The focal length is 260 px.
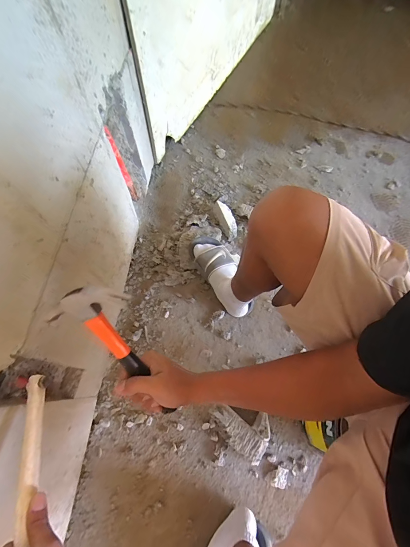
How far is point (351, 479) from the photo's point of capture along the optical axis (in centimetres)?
35.0

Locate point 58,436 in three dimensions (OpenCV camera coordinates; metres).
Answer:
(-0.267, 0.297, 0.482)

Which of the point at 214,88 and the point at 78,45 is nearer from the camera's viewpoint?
the point at 78,45

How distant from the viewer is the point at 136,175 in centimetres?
83.1

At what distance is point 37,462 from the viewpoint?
323 millimetres

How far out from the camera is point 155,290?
0.79 m

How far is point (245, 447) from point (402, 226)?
0.85 meters

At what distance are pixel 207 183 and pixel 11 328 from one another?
0.75 metres

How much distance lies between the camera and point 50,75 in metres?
0.37

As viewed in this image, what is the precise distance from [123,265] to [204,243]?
0.24 m

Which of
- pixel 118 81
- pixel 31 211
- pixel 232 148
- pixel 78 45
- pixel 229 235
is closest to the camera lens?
pixel 31 211

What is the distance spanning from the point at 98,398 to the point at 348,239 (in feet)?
2.21

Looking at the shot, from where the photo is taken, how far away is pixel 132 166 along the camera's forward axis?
0.81 m

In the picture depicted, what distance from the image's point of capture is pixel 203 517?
588mm

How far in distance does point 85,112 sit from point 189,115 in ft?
2.00

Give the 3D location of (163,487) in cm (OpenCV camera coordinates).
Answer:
(-9.5, 49.0, 60.5)

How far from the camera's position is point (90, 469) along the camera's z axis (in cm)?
61.0

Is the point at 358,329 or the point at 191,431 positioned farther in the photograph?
the point at 191,431

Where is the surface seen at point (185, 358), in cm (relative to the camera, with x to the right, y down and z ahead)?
(-5.4, 23.1, 71.8)

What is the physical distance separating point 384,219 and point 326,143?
37.6 cm

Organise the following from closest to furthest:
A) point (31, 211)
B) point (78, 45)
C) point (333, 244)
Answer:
point (333, 244) → point (31, 211) → point (78, 45)

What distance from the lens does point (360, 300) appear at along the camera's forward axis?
34.1 centimetres

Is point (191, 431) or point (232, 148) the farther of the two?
point (232, 148)
